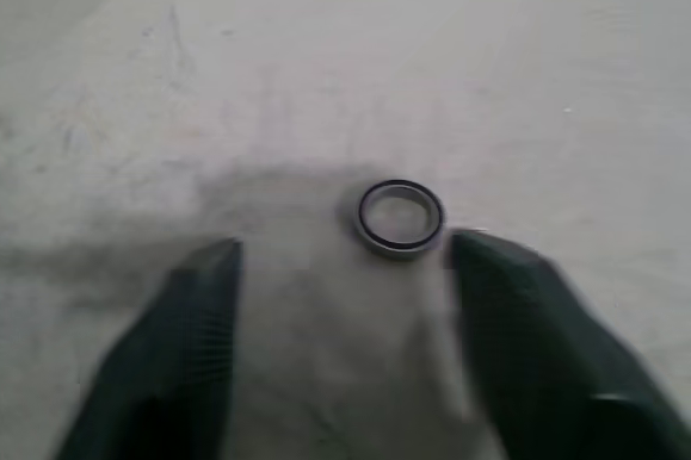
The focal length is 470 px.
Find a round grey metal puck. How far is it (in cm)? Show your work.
Position in the image: (398, 212)
Edge pixels: (357, 205), (439, 232)
Apparent size = sqrt((439 - 357)^2 + (232 - 205)^2) = 86 px
Real size: about 2.0 cm
Depth = focal length * real size / apparent size = 470 * 2.0 / 86 = 10.9 cm
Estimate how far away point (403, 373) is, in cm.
9.4
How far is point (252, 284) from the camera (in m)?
0.11
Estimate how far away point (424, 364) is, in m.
0.10
